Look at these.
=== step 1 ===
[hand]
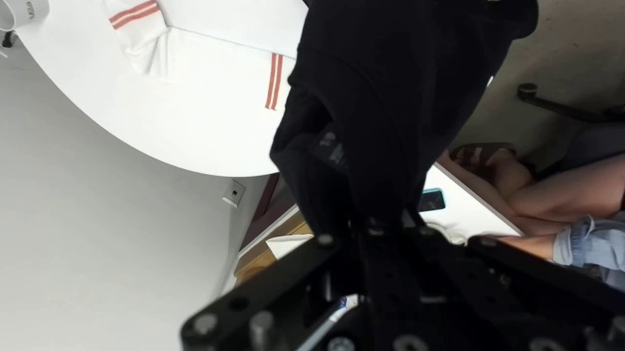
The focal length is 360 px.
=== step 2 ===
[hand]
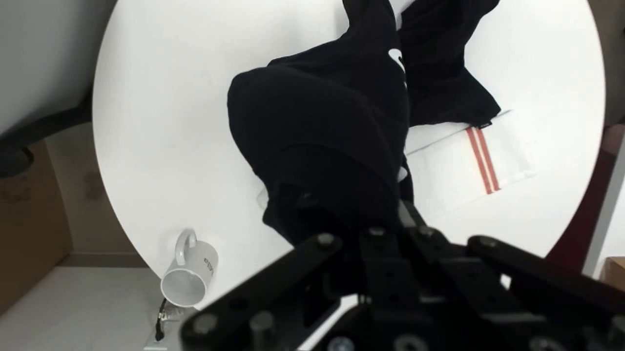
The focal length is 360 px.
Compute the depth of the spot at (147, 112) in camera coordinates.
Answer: 63.2 centimetres, roughly.
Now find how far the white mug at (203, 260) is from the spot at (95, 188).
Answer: Close to 113.0 centimetres.
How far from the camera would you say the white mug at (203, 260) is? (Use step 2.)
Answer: Maybe 66.9 centimetres.
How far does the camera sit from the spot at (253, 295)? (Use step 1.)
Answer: Maybe 9.5 centimetres.
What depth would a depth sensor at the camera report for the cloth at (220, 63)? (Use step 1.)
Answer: About 80.7 centimetres from the camera.
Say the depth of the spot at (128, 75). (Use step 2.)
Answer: 61.3 centimetres.
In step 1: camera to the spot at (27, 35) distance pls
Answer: I'd estimate 87.1 centimetres.
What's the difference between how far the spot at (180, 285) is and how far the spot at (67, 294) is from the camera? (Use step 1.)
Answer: 18.1 centimetres farther.
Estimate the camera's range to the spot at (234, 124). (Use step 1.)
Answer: Maybe 90.6 centimetres.
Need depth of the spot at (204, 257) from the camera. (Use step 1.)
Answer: 120.4 centimetres, roughly.
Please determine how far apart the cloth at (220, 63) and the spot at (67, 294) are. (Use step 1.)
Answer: 71.0 centimetres
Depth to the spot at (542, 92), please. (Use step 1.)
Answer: It's roughly 148.0 centimetres from the lens.
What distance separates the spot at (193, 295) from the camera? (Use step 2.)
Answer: Depth: 67.9 centimetres.
